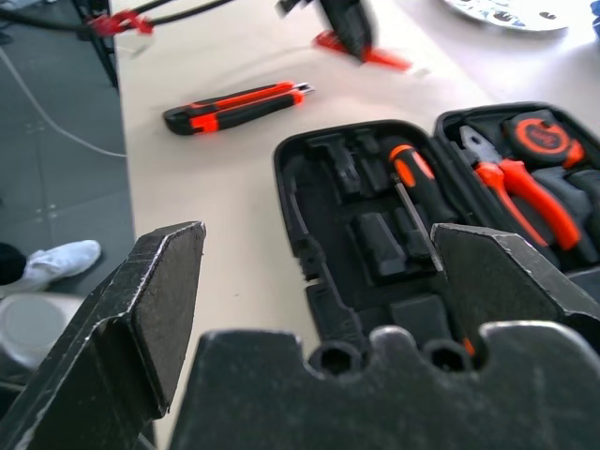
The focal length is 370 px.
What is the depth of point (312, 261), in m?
0.244
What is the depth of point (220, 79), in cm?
39.4
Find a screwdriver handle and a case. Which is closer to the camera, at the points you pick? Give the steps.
Screwdriver handle: pixel (415, 173), depth: about 29.4 cm
Case: pixel (363, 257), depth: about 26.5 cm
Depths: 26.5 < 29.4
Answer: case
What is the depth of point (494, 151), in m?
0.315
